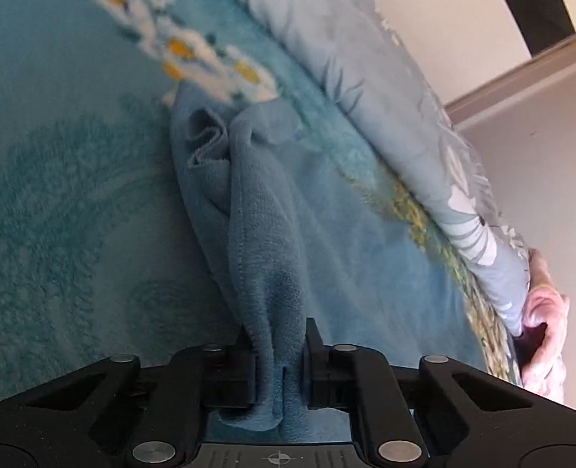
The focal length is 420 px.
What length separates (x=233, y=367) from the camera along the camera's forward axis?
0.101 m

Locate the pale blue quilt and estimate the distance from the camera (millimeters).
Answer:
(339,38), 454 millimeters

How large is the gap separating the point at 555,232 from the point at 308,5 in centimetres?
243.0

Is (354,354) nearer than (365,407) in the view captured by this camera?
No

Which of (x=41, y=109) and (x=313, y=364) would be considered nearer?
(x=313, y=364)

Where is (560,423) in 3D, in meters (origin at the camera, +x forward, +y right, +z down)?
(0.061, 0.053, 0.036)

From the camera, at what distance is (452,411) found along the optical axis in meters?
0.073

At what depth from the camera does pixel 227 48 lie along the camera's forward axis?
32.2 cm

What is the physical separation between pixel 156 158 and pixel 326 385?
149 millimetres

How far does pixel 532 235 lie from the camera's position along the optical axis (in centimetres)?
231.2

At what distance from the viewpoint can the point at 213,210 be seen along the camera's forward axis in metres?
0.179

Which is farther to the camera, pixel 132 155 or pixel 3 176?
pixel 132 155

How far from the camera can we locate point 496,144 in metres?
2.938

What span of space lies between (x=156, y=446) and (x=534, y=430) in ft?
0.224

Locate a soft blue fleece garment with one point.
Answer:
(261, 210)

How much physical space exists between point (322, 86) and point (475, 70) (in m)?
1.628

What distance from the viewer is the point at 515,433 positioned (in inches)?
2.42

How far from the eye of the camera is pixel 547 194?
2374 millimetres

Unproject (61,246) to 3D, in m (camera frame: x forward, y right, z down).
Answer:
(0.138, -0.084, 0.005)
